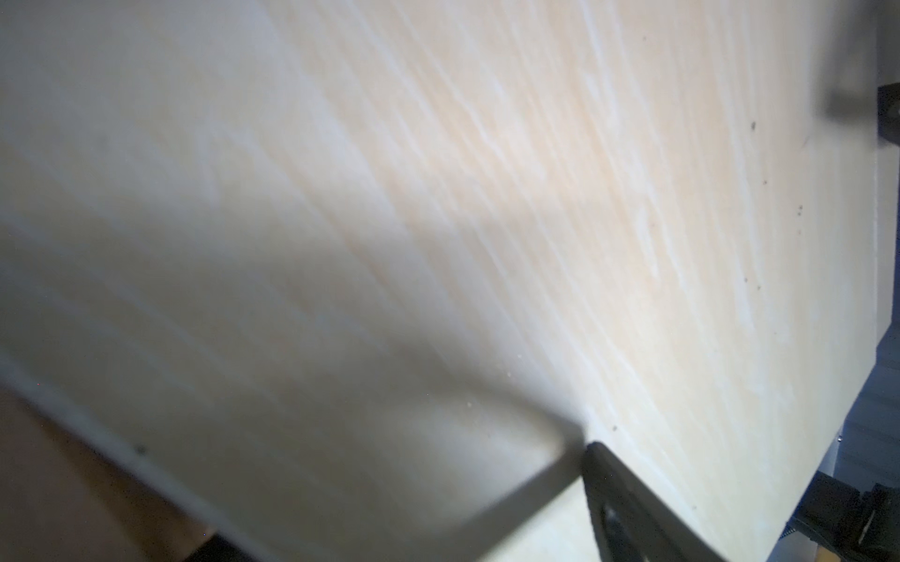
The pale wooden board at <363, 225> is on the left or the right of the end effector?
left
